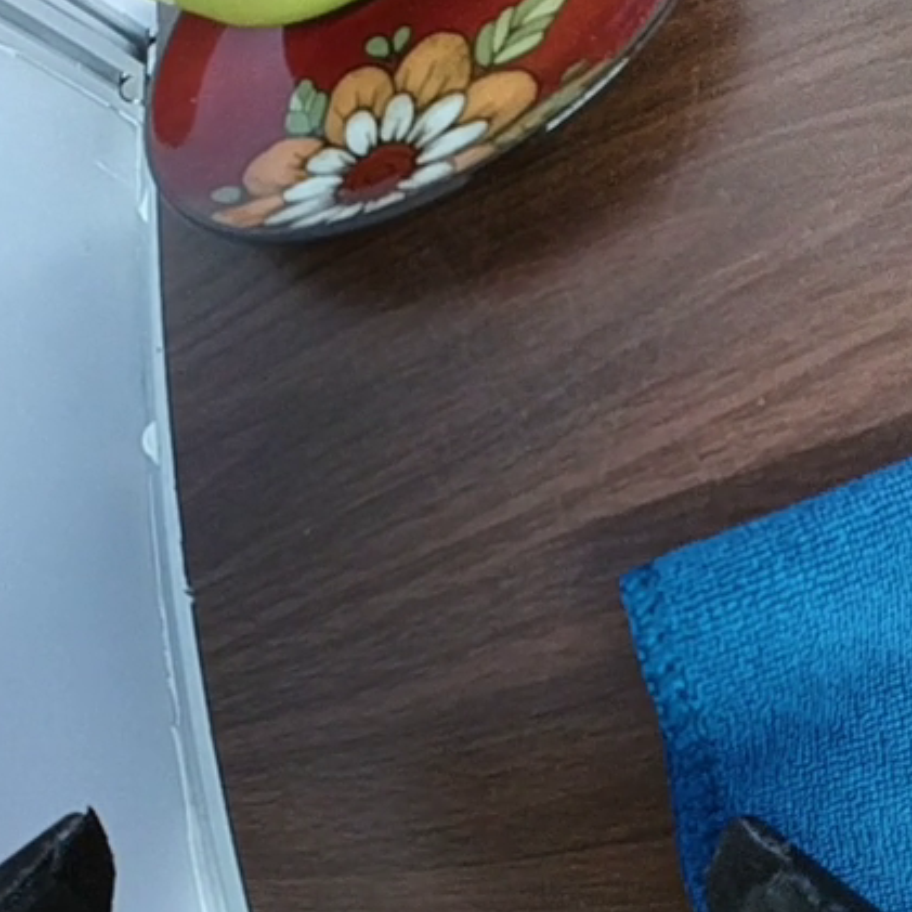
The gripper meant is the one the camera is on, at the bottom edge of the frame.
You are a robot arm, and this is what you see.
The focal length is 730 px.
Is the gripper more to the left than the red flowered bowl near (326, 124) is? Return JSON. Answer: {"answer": false}
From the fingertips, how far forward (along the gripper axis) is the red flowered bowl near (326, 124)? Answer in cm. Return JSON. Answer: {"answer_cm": 11.4}
